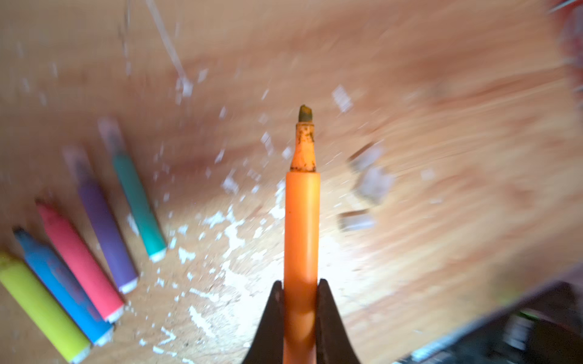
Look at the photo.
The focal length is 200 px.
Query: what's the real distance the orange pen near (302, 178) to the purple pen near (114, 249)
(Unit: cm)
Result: That's roughly 21 cm.
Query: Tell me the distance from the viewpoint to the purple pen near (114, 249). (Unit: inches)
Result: It's 7 in away.
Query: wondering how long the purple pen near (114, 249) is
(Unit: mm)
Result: About 142 mm, I think.
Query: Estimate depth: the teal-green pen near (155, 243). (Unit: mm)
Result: Approximately 196 mm.
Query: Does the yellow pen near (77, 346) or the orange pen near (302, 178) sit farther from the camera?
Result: the yellow pen
